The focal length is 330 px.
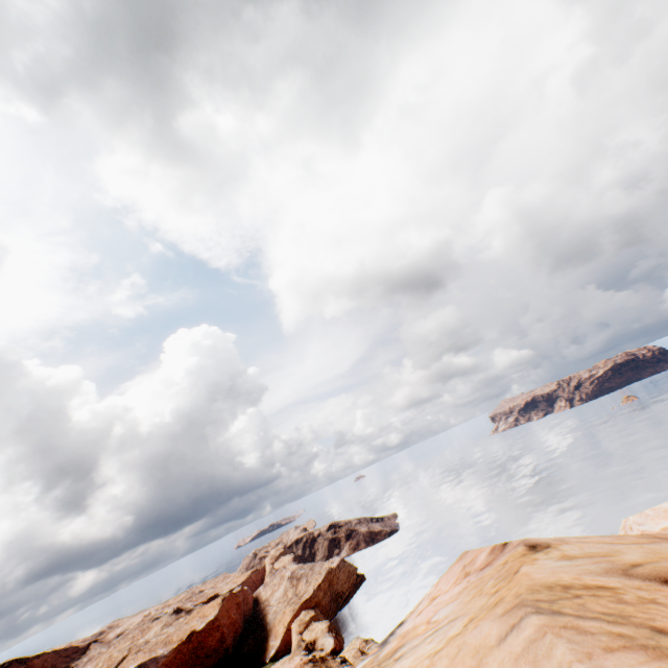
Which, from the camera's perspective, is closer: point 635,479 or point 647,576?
point 647,576

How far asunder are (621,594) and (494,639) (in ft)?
4.25

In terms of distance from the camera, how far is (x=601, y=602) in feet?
9.82

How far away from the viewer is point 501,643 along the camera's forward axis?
2.90 meters

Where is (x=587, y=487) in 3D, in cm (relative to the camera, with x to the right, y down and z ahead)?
(5385, 3276, 7106)

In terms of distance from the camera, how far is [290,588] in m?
73.6

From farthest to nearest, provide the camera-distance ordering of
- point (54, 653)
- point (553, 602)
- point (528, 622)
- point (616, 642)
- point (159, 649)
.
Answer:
point (54, 653), point (159, 649), point (553, 602), point (528, 622), point (616, 642)

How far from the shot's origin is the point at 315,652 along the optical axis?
160ft

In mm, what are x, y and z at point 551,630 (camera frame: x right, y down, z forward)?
(1679, 2290, 2576)

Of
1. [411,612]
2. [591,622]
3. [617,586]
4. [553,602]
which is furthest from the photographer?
[411,612]

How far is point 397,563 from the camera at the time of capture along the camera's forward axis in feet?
255

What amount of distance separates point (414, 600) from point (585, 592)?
2788 inches

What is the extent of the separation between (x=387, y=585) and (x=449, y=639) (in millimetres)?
81621

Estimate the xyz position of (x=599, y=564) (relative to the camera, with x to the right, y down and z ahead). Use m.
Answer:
(3.26, 2.82, 4.09)

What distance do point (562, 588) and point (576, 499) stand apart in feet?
281

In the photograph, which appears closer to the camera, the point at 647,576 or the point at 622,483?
the point at 647,576

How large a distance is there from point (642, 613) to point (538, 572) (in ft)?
4.53

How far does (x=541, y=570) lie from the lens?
4.05 m

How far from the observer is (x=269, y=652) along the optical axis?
57344mm

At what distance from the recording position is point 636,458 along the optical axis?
74.4 meters

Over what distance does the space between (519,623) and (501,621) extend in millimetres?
288

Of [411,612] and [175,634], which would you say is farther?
[175,634]

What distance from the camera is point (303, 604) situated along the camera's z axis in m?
62.2
